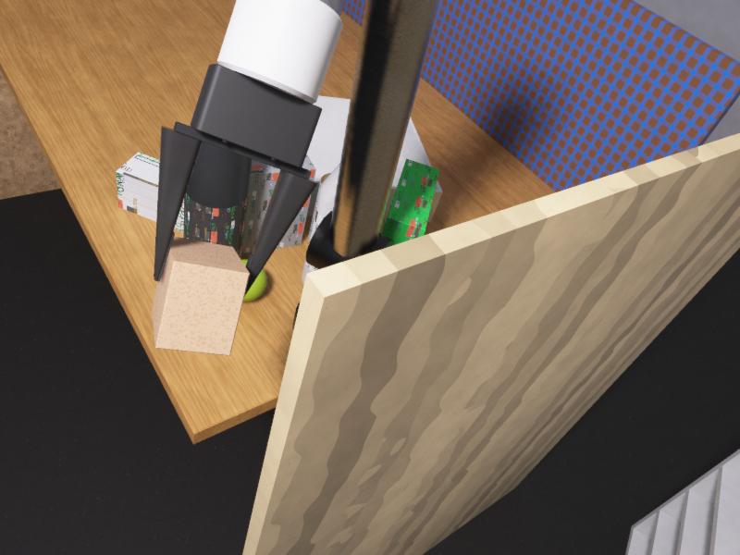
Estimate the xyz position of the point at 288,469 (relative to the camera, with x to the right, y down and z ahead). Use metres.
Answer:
(-0.070, 0.163, 0.497)

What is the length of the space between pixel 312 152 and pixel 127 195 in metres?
0.399

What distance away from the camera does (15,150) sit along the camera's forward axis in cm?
199.8

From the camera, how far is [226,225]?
0.826m

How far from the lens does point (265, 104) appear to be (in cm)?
37.9

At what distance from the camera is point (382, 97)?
54.6 cm

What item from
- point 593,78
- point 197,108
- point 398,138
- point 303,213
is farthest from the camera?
point 593,78

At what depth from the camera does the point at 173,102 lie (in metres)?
1.222

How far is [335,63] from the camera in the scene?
59.59 inches

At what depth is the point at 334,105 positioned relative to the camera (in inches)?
49.15

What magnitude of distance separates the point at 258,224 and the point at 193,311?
56.3 centimetres

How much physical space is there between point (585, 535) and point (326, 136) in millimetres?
1369

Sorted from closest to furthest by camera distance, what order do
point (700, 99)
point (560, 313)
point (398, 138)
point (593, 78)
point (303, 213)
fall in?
1. point (398, 138)
2. point (560, 313)
3. point (303, 213)
4. point (700, 99)
5. point (593, 78)

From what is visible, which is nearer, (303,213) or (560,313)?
(560,313)

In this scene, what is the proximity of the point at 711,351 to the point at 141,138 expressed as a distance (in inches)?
92.32

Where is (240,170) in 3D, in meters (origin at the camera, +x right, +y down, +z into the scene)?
(-0.171, -0.141, 0.770)

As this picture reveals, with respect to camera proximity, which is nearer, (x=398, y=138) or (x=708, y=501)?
(x=398, y=138)

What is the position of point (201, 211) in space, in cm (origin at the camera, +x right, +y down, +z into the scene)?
(-23.2, -9.1, 80.4)

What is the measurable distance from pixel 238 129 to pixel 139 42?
3.831ft

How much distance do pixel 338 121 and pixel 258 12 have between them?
941 millimetres

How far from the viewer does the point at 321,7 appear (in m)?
0.360

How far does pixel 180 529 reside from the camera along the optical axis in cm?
147.4
